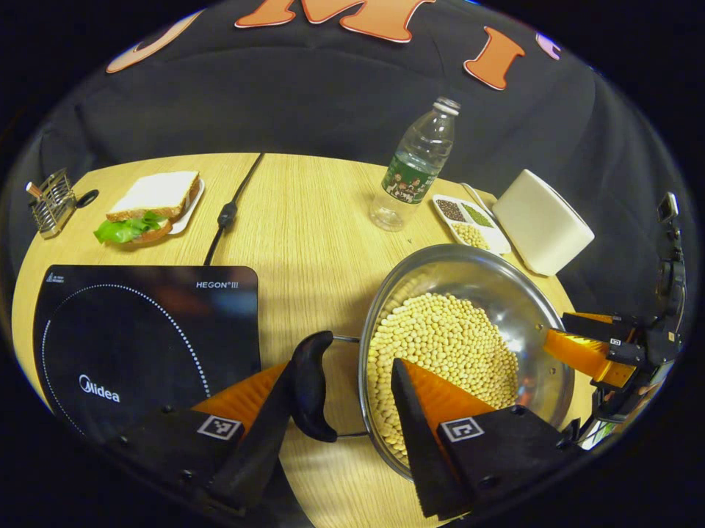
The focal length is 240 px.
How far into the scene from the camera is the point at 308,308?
0.202 meters

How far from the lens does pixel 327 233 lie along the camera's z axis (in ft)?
0.899

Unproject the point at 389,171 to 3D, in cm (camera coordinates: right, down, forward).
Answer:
(4.6, -12.8, 26.3)

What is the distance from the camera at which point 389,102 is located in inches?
14.38

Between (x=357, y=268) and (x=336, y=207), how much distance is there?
0.115 meters

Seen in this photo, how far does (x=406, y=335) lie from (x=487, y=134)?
0.548 meters

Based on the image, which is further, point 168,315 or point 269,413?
point 168,315

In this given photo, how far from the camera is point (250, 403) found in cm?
8.1

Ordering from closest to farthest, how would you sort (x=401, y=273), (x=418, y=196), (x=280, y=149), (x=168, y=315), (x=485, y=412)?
(x=485, y=412), (x=168, y=315), (x=401, y=273), (x=418, y=196), (x=280, y=149)

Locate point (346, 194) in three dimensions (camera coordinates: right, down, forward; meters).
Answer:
(-0.009, -0.120, 0.342)

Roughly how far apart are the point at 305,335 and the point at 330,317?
30 millimetres

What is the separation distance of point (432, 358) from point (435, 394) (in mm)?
107

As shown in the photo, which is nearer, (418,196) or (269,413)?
(269,413)

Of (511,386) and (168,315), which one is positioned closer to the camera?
(168,315)

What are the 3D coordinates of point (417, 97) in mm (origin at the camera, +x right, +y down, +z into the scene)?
(139, -392, 354)

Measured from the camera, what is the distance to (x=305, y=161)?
1.277 feet

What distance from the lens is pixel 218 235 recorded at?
0.197m

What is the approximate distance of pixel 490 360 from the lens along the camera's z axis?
0.667 ft

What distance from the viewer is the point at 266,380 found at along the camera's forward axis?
0.105 m

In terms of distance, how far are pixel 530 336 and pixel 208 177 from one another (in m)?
0.506

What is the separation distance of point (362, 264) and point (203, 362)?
19.1 cm

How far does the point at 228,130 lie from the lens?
0.344m

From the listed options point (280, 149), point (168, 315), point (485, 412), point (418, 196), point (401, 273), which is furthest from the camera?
point (280, 149)
